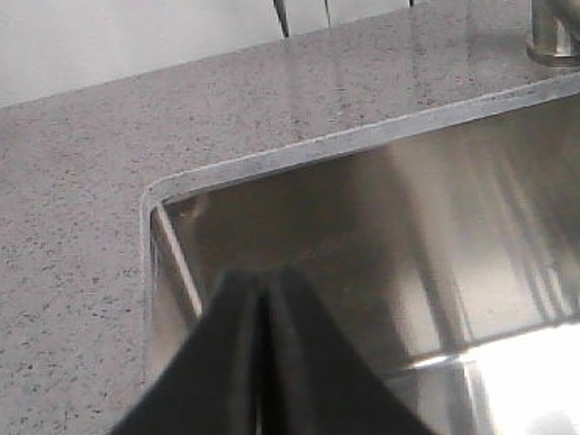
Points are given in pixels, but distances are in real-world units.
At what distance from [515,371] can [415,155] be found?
180 millimetres

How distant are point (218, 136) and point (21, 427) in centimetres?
24.2

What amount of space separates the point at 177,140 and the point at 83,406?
23.2cm

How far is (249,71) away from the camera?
599 millimetres

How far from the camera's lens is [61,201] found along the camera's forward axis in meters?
0.49

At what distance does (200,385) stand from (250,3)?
1.874 ft

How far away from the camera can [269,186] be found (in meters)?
0.50

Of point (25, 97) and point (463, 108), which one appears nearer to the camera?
point (463, 108)

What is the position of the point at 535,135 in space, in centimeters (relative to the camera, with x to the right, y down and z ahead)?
(16.2, -5.4, 51.3)

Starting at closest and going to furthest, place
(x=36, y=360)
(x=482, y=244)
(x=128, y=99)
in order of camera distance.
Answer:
(x=36, y=360) → (x=482, y=244) → (x=128, y=99)

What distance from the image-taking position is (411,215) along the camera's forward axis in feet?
1.73

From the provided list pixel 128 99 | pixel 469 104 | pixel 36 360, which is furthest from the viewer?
pixel 128 99

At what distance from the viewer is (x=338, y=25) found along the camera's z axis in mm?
637

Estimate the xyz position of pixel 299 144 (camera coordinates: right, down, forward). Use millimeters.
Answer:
(6, -46, 494)

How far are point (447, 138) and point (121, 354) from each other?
254 millimetres

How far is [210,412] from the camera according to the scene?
0.08m

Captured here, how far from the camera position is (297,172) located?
49.9 centimetres

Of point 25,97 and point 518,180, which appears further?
point 25,97

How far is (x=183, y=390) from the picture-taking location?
83 mm

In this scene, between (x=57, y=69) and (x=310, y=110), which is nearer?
(x=310, y=110)

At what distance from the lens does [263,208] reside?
1.656 feet

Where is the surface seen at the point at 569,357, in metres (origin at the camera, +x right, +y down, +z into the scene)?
(0.199, 0.098, 0.574)

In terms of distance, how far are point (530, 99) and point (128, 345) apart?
299mm
